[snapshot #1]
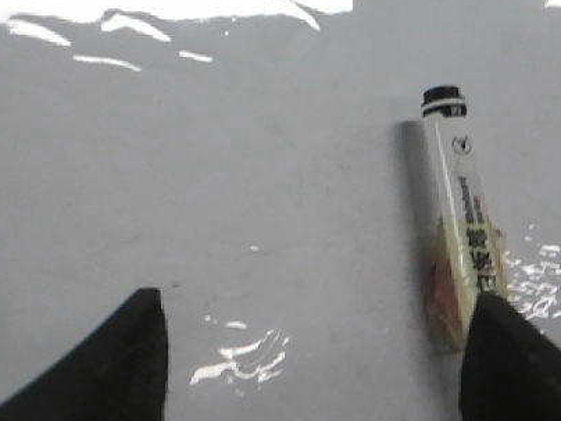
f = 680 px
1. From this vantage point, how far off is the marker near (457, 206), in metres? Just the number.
0.217
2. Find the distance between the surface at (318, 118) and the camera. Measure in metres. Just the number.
0.227
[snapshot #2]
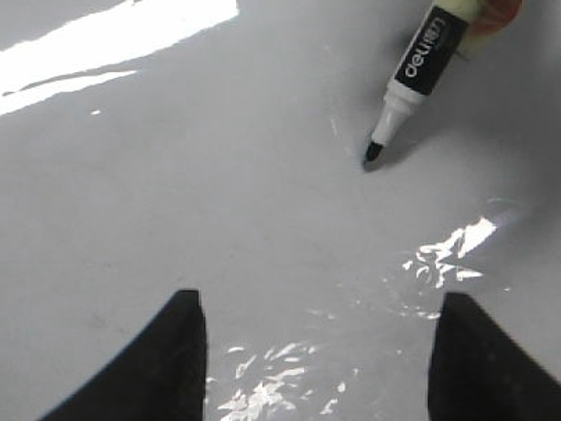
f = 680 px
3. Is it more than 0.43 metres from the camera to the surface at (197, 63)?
no
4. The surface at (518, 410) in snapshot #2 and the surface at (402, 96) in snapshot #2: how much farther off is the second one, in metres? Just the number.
0.158
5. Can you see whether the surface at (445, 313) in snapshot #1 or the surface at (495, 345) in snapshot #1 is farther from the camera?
surface at (445, 313) in snapshot #1
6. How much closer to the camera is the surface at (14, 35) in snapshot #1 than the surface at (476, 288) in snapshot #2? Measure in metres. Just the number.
0.046
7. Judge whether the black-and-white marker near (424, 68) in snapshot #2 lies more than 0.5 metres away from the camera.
no
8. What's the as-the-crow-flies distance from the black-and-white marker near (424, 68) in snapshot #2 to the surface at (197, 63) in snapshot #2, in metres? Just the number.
0.079
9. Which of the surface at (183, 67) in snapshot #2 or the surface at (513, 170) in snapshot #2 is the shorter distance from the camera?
surface at (183, 67) in snapshot #2
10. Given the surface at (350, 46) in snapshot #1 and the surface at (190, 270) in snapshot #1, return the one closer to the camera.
surface at (190, 270) in snapshot #1
